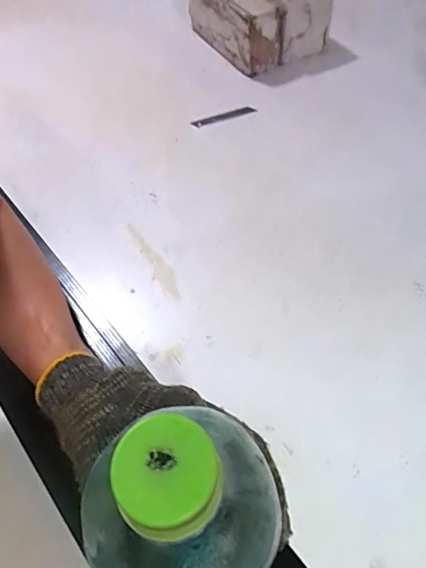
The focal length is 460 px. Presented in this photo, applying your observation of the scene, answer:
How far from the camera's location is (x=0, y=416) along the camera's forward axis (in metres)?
0.457

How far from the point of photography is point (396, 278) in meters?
0.511

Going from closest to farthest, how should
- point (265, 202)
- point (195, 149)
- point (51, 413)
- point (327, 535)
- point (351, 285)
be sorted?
point (51, 413)
point (327, 535)
point (351, 285)
point (265, 202)
point (195, 149)

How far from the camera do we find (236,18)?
2.268 ft

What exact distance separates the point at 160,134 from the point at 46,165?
0.578 feet

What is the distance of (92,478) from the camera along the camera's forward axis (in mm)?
244

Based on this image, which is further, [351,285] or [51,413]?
[351,285]

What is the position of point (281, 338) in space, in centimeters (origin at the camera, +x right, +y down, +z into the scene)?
(7.3, 5.8, 49.2)

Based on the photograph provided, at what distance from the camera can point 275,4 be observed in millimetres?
679

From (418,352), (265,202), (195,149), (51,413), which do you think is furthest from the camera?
(195,149)

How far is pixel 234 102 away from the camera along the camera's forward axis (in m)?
0.724

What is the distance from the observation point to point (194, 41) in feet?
2.779

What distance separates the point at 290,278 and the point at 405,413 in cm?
18.4

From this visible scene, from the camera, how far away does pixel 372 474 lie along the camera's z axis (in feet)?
1.353

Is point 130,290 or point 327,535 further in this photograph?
point 130,290

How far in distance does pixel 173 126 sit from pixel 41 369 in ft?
1.640

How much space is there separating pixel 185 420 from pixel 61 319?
238 millimetres

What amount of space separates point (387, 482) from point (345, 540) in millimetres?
62

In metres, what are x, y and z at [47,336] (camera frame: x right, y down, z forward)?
(-0.121, 0.038, 0.338)

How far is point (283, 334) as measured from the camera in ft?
1.623

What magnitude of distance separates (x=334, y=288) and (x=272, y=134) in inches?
10.96

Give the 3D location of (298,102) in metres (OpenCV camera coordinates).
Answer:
(0.133, -0.284, 0.707)

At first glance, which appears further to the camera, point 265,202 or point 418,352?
point 265,202
